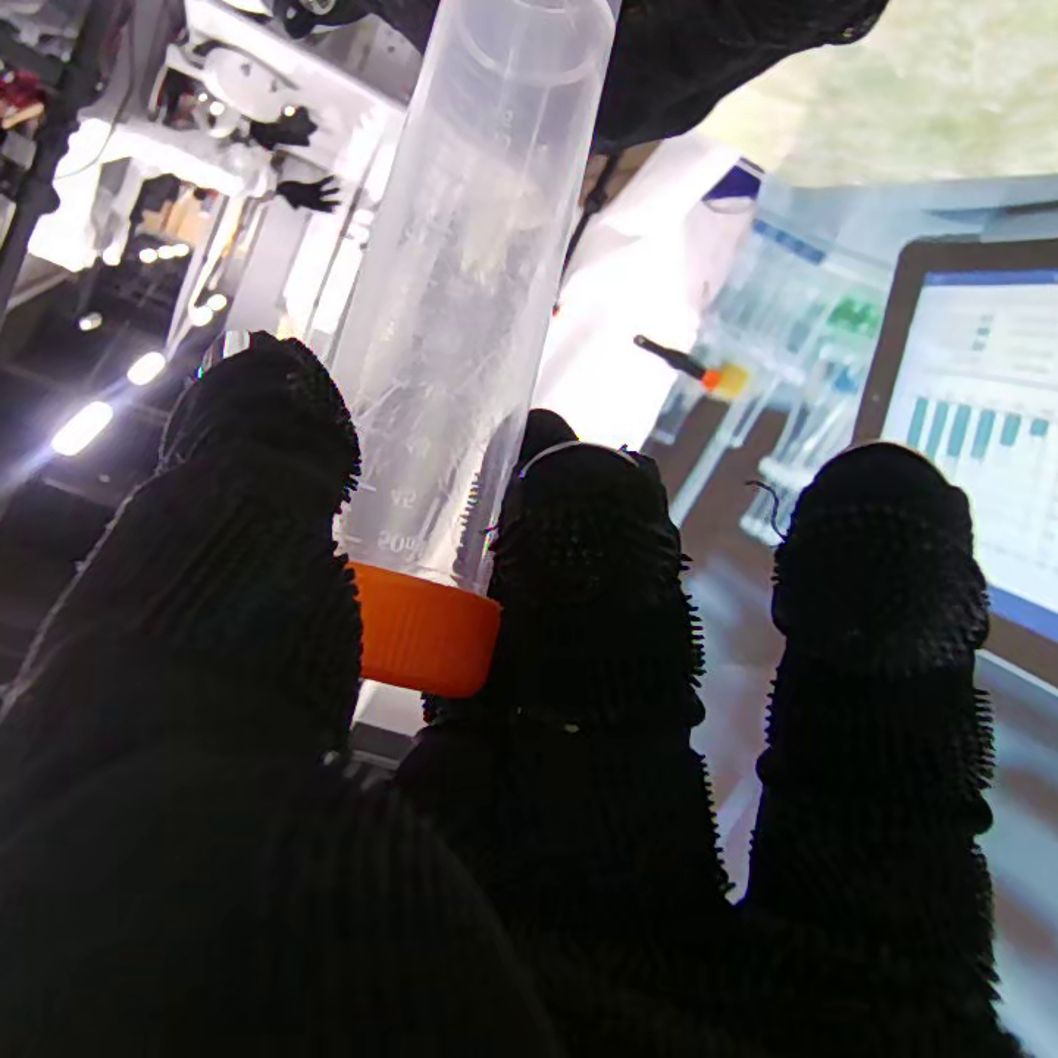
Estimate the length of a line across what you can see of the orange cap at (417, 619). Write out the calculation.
Physical span: about 1.6 cm
Edge pixels: (400, 688), (428, 579)
Span in pixels = sqrt((428 - 400)^2 + (688 - 579)^2) = 113 px
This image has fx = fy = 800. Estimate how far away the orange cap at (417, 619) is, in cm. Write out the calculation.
Depth = focal length * physical span / span in pixels = 800 * 1.6 / 113 = 11.3 cm
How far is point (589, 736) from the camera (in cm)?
11.7
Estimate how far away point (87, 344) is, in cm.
518.9
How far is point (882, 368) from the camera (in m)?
0.83
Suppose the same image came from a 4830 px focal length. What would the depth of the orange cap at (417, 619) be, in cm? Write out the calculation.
Depth = focal length * physical span / span in pixels = 4830 * 1.6 / 113 = 68.4 cm
